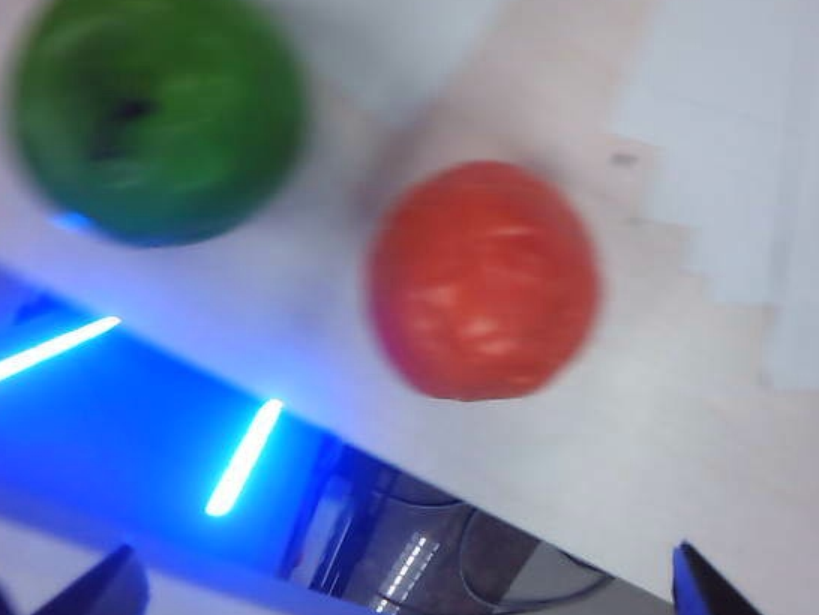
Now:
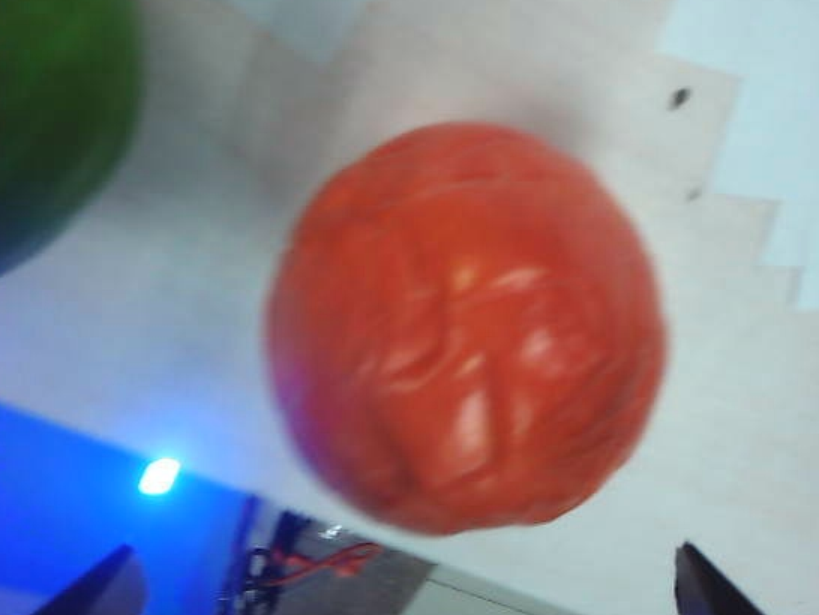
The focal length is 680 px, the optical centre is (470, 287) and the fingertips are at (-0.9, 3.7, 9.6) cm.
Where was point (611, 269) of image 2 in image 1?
[562, 230]
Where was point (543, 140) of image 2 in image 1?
[533, 174]
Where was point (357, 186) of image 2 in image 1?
[425, 190]
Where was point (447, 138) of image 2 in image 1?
[476, 166]
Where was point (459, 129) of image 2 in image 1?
[483, 163]
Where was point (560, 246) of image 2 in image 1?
[533, 217]
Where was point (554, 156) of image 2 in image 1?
[536, 179]
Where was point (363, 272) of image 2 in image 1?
[425, 229]
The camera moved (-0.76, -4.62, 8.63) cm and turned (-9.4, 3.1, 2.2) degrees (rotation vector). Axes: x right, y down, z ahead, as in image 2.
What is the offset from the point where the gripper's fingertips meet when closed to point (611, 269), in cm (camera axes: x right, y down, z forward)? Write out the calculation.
Match in image 1: (562, 230)
Lens distortion: small
Corrected for the turn = (562, 230) rotated by (9.4, -3.1, -2.2) degrees = (522, 113)
Shift in y = 113 − 269 = -156 px
Pixels from centre = 113 − 287 = -174 px
Depth = (focal length × move down − pixels from centre × move ahead) ÷ shift = (680 × (-4.62) − (-174) × 8.63) ÷ (-156) = (-3141.6 − (-1501.62)) ÷ (-156) = -1639.98 ÷ (-156) = 10.5 cm
Right of the camera = (x − centre x) × depth ÷ focal length = (611 − 470) × 10.5 ÷ 680 = 2.2 cm
Down from the camera = (y − centre y) × depth ÷ focal length = (269 − 287) × 10.5 ÷ 680 = -0.3 cm
From the fingertips = (right, down, depth) − fingertips = (2.2, -0.3, 10.5) − (-0.9, 3.7, 9.6) = (3.1, -4.0, 0.9) cm
Between the fingers? no
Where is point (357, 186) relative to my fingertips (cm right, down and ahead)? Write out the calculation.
Match in image 1: (425, 190)
Lens distortion: small
Corrected for the turn = (425, 190) rotated by (9.4, -3.1, -2.2) degrees = (379, 74)
Shift in y = 74 − 186 = -112 px
Pixels from centre = 74 − 287 = -213 px
Depth = (focal length × move down − pixels from centre × move ahead) ÷ shift = (680 × (-4.62) − (-213) × 8.63) ÷ (-112) = (-3141.6 − (-1838.19)) ÷ (-112) = -1303.41 ÷ (-112) = 11.6 cm
Right of the camera = (x − centre x) × depth ÷ focal length = (357 − 470) × 11.6 ÷ 680 = -1.9 cm
Down from the camera = (y − centre y) × depth ÷ focal length = (186 − 287) × 11.6 ÷ 680 = -1.7 cm
From the fingertips = (right, down, depth) − fingertips = (-1.9, -1.7, 11.6) − (-0.9, 3.7, 9.6) = (-1.0, -5.4, 2.0) cm
Between the fingers? no
